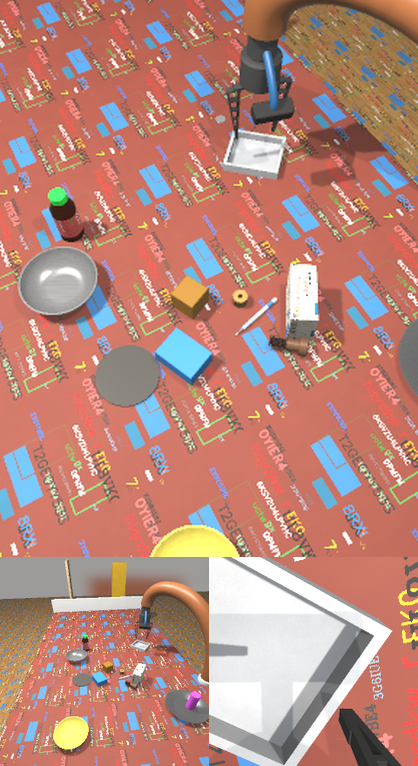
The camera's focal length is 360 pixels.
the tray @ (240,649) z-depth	18.7 cm
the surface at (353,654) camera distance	19.0 cm
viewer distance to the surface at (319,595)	16.6 cm
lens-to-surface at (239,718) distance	20.4 cm
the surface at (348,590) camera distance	18.7 cm
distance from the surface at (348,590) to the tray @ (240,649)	6.3 cm
